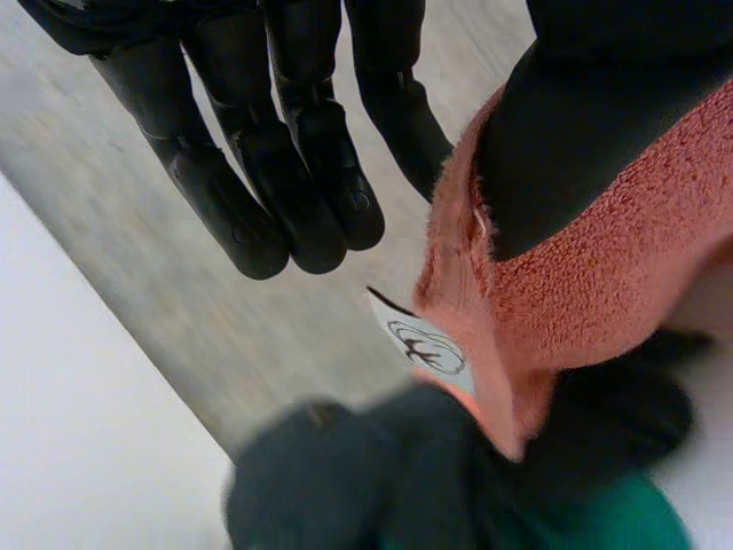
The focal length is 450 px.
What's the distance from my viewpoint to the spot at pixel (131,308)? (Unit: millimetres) approximately 602 millimetres
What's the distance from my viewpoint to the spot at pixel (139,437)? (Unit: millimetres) approximately 556 millimetres
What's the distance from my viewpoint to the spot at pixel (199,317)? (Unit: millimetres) approximately 597 millimetres
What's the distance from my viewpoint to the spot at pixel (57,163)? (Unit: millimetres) approximately 579 millimetres
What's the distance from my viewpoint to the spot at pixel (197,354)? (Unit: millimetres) approximately 605 millimetres
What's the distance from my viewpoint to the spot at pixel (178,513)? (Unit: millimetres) approximately 544 millimetres
